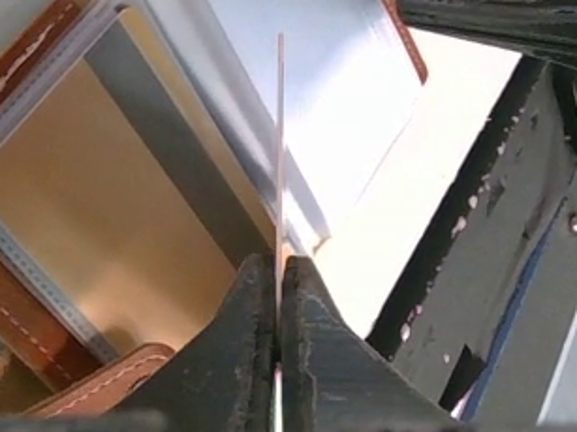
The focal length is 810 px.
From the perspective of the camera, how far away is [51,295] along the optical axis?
15.2cm

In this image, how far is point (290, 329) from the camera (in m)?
0.106

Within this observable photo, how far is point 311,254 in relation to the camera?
0.737 feet

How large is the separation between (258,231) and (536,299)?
205mm

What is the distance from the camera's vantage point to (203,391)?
8.5 cm

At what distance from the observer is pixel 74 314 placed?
6.15 inches

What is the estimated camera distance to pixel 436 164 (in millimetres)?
295

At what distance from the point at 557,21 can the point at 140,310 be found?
119 millimetres

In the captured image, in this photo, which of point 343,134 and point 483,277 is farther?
point 483,277

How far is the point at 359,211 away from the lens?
0.838 feet

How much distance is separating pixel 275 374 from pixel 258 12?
122 millimetres

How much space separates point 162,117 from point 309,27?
58 mm

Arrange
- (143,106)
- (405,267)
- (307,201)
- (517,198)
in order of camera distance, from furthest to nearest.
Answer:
(517,198) > (405,267) > (307,201) > (143,106)

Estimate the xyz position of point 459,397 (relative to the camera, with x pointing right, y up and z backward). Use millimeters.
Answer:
(64, -68, -308)

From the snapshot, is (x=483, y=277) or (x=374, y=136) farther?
(x=483, y=277)

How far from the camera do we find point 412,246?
0.285 metres

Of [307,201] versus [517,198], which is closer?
[307,201]

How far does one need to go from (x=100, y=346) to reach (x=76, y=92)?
0.165 feet

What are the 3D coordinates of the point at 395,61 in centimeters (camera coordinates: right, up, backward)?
(3.3, 4.8, -24.6)

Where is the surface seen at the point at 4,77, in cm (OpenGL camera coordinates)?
(-5.2, 2.5, -14.5)

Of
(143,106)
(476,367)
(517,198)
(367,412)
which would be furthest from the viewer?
(517,198)

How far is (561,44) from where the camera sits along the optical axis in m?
0.203
